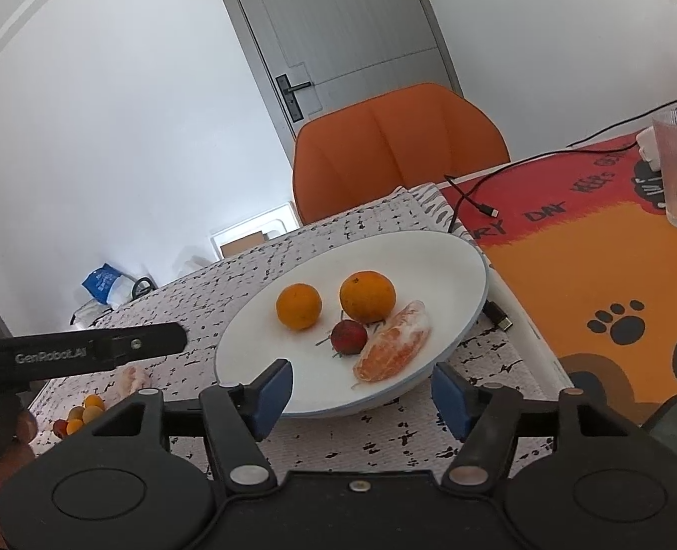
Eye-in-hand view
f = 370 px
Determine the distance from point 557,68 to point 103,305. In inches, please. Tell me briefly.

Straight line: 95.0 inches.

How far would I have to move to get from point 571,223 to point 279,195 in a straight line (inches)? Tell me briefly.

approx 63.8 inches

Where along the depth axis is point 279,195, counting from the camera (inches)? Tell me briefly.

Roughly 71.2 inches from the viewpoint.

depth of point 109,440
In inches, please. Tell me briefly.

I'd say 2.4 inches.

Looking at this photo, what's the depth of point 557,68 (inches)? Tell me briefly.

30.2 inches from the camera.

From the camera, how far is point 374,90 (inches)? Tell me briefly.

Roughly 62.6 inches from the viewpoint.

